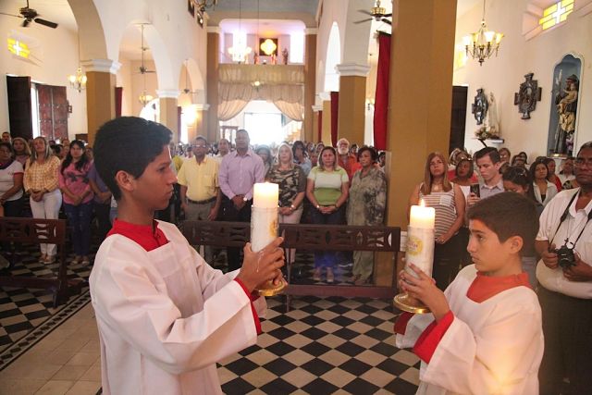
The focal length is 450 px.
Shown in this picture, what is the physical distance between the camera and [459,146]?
40.3ft

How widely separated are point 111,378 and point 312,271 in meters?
4.51

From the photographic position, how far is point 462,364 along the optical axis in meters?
1.36

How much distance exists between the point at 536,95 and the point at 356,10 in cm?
383

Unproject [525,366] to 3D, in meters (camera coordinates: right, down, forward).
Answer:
(0.73, 0.53, 1.43)

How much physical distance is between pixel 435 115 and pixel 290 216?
1.95 metres

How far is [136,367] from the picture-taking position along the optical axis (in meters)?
1.36

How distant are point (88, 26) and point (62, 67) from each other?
8.70m

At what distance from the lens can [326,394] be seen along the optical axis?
3.02 m

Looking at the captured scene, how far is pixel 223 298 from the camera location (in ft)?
4.22

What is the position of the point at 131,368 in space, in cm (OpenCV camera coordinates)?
(-49, 51, 137)

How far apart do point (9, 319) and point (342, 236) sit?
125 inches

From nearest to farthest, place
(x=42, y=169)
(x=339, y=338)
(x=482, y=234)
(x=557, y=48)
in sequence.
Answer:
(x=482, y=234)
(x=339, y=338)
(x=42, y=169)
(x=557, y=48)

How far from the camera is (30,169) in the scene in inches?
225

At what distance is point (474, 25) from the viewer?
11859mm

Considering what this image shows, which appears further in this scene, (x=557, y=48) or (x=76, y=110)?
(x=76, y=110)

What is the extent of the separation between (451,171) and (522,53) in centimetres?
547

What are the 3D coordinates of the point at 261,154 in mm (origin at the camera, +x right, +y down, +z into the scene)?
(-490, -615, 6422)

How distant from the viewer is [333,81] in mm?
14984

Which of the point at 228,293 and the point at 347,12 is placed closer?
the point at 228,293

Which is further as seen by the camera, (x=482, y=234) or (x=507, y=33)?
(x=507, y=33)

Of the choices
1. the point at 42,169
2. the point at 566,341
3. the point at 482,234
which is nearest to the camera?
the point at 482,234

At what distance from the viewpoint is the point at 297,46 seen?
77.2ft
